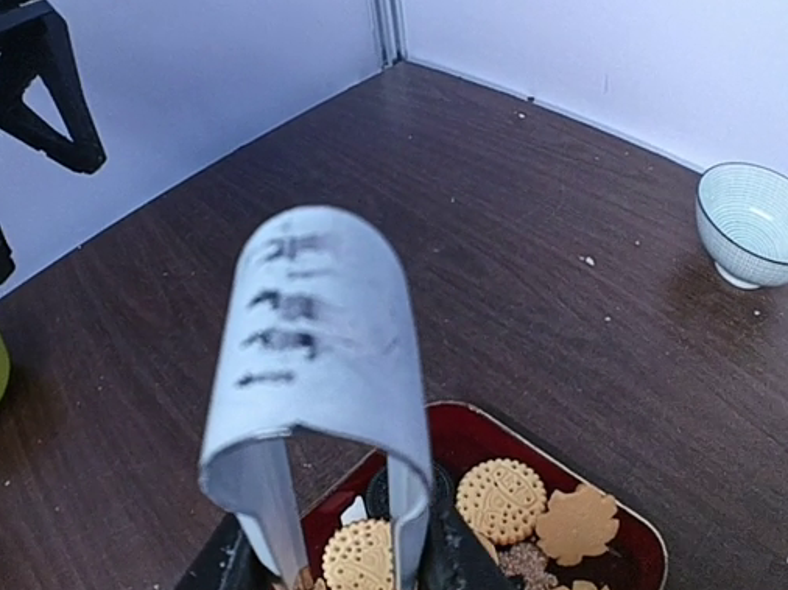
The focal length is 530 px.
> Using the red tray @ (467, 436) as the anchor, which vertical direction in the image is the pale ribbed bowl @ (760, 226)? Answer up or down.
up
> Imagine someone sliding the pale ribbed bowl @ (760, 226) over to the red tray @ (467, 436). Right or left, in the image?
left
